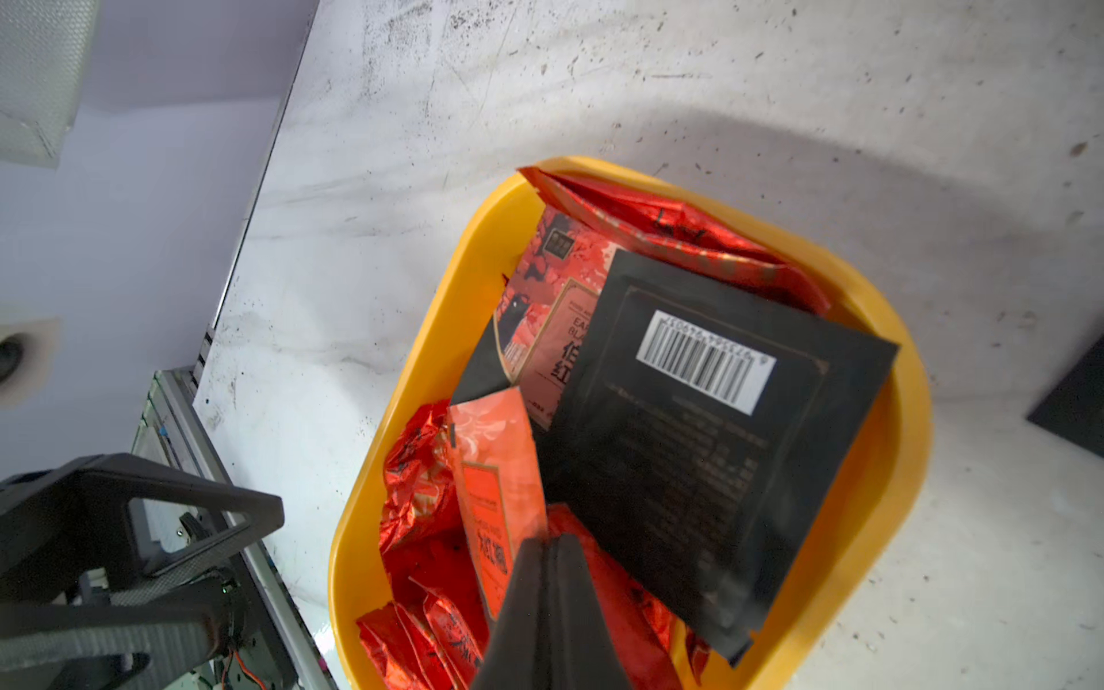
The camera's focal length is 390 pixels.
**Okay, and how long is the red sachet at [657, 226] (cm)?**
9 cm

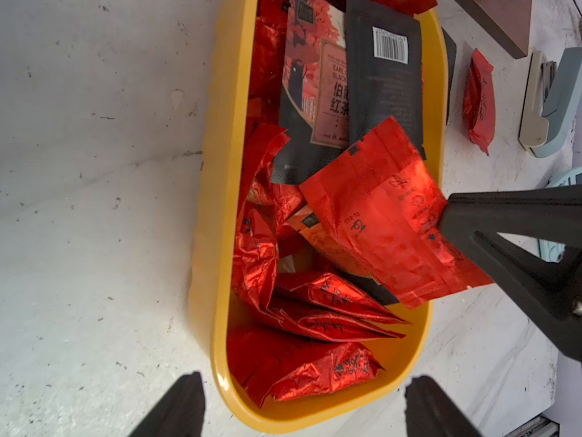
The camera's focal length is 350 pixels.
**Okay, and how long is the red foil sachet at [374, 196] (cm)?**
9 cm

